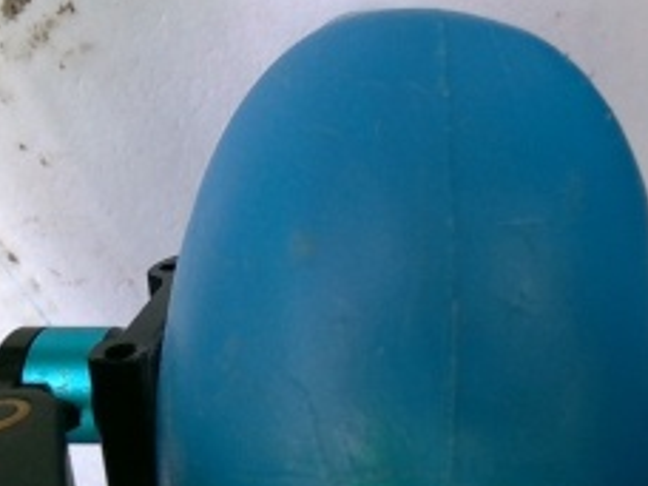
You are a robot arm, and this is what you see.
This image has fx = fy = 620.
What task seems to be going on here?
The task isn't clear from this single close-up view.

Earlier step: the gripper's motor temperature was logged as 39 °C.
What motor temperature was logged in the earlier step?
39 °C

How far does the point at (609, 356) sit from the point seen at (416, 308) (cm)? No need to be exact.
2

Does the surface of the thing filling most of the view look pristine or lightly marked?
It looks lightly marked, with faint scuffs and scratches.

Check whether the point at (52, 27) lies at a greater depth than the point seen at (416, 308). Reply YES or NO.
YES.

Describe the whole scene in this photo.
A smooth, rounded blue object with a thin seam fills most of the view. At the lower left are black mechanical parts and a shiny teal cylinder. The pale background behind them has scattered brown specks and marks.

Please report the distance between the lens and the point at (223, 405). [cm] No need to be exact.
7

